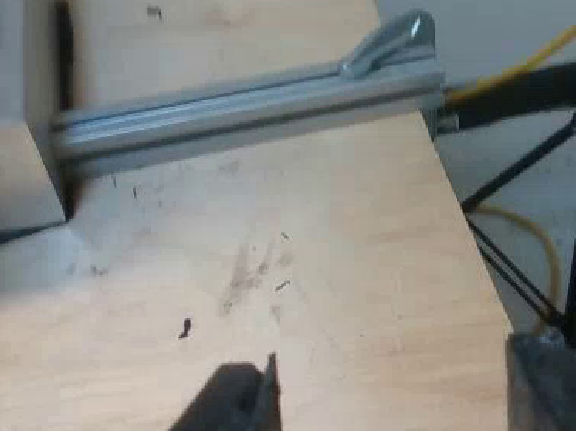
[request] Is distance camera to the surface at (x=2, y=130) smaller than 90 centimeters?
[reply] Yes
[request] How distant is the surface at (x=51, y=136) from the surface at (x=2, y=130) (cm)?
[reply] 6.3 centimeters
[request] What depth does the camera see the surface at (x=261, y=155) at (cm)?
[reply] 58.6 centimeters
[request] From where this photo was taken, how far away is the surface at (x=91, y=394) (cm)?
[reply] 47.8 centimeters
[request] How far off is the surface at (x=522, y=243) from the surface at (x=91, y=394) (cm)?
[reply] 116.9 centimeters
